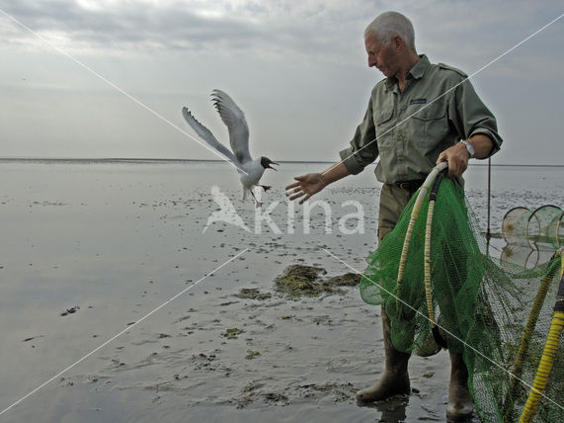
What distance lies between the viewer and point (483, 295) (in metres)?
3.26

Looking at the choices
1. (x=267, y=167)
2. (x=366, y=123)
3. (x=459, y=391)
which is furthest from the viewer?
(x=267, y=167)

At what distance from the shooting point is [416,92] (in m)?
3.86

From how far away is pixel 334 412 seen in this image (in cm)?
385

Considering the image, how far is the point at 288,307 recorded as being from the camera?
636cm

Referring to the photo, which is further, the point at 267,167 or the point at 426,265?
the point at 267,167

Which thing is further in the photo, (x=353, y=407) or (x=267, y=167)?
(x=267, y=167)

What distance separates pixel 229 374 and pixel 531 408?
104 inches

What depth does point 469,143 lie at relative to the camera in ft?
11.0

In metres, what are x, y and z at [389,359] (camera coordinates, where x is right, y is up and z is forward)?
(0.82, -1.12, 4.04)

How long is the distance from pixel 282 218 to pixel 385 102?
35.0 ft

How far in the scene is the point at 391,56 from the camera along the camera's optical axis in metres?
3.84

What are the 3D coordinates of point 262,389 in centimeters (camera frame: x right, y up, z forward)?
(-16, -141, 420)

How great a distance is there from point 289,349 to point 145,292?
274 cm

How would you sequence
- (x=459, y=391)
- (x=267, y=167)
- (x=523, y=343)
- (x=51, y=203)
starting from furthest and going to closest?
(x=51, y=203)
(x=267, y=167)
(x=459, y=391)
(x=523, y=343)

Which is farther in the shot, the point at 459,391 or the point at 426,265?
the point at 459,391

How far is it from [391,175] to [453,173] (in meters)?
0.78

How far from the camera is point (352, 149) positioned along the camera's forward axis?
464 centimetres

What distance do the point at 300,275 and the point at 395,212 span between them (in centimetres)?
390

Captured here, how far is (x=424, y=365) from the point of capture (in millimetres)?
4695

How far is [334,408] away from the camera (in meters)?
3.91

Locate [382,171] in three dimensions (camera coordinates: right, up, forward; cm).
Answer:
(79, 31, 416)

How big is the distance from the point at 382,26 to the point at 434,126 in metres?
0.80
